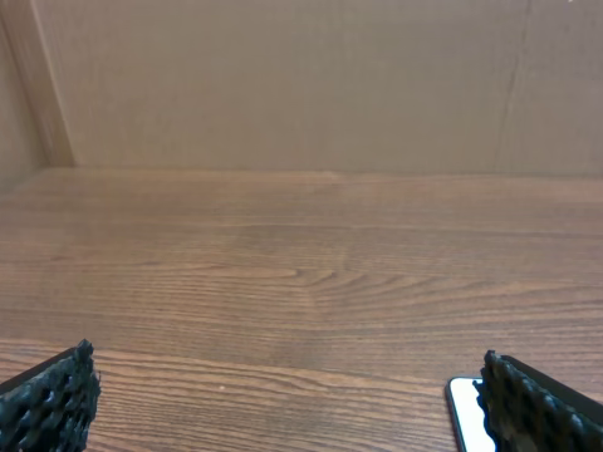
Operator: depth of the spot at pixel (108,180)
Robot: ~0.638 m.
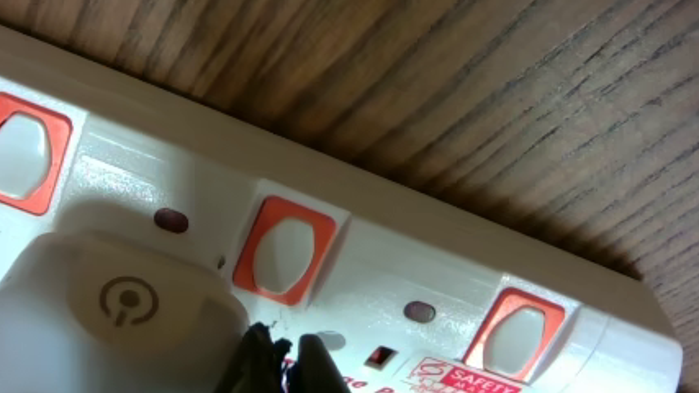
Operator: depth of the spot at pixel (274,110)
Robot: ~0.115 m.
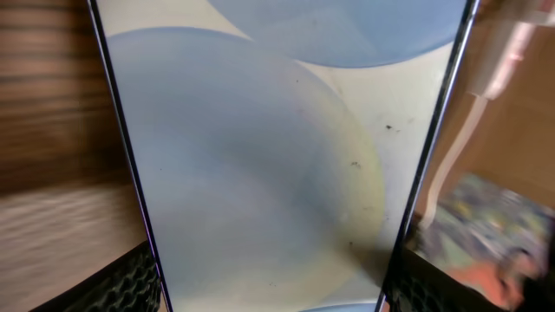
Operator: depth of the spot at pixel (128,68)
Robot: ~0.061 m.
